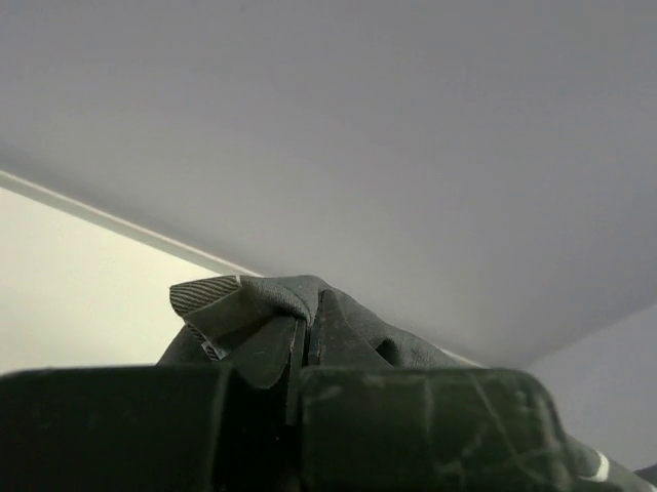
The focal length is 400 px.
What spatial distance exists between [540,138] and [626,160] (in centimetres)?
13.0

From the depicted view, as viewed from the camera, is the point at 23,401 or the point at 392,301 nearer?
the point at 23,401

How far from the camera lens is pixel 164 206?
57.3cm

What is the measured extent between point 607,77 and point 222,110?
0.442 meters

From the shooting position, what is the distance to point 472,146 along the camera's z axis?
0.509 meters

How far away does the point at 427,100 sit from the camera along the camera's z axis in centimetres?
46.7

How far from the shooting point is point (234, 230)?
605mm

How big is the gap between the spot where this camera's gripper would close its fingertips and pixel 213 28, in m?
0.378

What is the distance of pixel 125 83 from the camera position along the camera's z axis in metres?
0.450

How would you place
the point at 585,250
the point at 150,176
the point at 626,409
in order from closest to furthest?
the point at 150,176, the point at 585,250, the point at 626,409

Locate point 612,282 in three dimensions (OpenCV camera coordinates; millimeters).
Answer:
(491, 54, 695)

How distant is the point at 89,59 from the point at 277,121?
0.693ft

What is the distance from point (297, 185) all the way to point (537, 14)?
13.03 inches

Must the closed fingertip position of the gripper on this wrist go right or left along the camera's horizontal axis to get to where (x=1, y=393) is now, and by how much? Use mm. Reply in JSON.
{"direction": "left", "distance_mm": 22}

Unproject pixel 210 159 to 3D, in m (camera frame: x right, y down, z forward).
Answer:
(-0.156, -0.120, 0.521)

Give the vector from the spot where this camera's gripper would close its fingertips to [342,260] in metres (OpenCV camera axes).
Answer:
(0.024, -0.001, 0.505)

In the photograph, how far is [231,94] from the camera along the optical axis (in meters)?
0.460

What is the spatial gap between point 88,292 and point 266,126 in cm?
31.0

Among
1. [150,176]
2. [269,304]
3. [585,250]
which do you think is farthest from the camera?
[585,250]

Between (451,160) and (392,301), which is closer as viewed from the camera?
(451,160)

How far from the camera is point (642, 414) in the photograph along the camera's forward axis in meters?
0.686

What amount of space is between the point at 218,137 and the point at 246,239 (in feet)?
0.565

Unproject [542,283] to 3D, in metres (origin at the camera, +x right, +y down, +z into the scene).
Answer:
(0.369, 0.055, 0.697)

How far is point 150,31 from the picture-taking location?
41.3 cm

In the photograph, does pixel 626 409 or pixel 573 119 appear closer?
pixel 573 119

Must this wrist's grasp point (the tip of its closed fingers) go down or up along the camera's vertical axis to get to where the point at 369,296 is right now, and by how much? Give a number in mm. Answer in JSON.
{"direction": "down", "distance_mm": 64}

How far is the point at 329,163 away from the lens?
526 mm
